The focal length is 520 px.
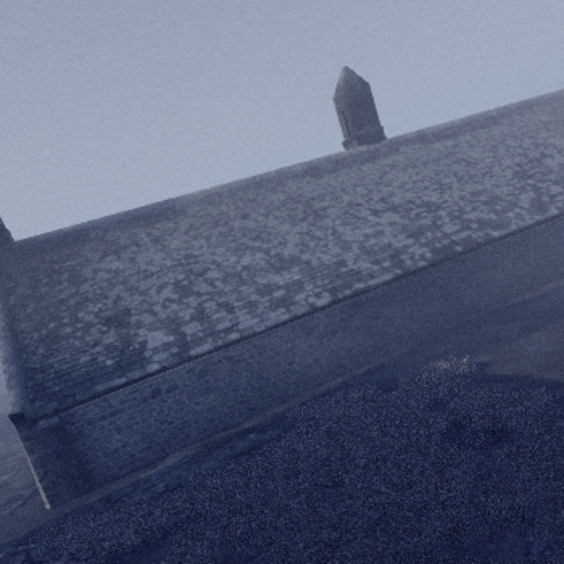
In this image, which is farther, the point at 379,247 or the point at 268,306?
the point at 379,247

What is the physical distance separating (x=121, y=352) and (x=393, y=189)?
15276 mm

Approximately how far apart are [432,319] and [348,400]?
7340 mm

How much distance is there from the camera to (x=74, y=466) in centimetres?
1550

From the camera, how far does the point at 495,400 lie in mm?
12461

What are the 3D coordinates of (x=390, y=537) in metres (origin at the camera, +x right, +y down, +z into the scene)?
(1.74, 4.10, 7.81)

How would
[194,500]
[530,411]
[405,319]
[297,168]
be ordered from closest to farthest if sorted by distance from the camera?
[530,411] < [194,500] < [405,319] < [297,168]

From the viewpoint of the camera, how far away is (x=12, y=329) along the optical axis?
17.9 meters

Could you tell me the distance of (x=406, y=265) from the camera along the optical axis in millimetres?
21420

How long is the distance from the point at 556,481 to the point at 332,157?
71.5 ft

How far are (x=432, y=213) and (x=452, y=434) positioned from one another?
14.3 metres

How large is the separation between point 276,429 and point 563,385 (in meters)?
8.14

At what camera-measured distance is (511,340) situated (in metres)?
17.5

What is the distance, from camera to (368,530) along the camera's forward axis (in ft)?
28.4

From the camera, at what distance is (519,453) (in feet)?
31.5

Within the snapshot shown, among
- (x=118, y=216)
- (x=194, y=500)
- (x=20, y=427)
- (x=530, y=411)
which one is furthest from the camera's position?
(x=118, y=216)

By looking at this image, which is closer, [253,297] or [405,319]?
[253,297]

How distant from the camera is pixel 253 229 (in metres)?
22.9

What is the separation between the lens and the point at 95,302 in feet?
62.9

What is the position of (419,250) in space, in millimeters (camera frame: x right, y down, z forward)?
(5733, -1174, 22160)

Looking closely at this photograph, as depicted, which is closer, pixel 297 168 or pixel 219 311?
pixel 219 311

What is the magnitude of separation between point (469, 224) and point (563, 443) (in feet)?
51.5

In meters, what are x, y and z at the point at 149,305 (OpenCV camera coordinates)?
(-4.99, 0.96, 19.17)
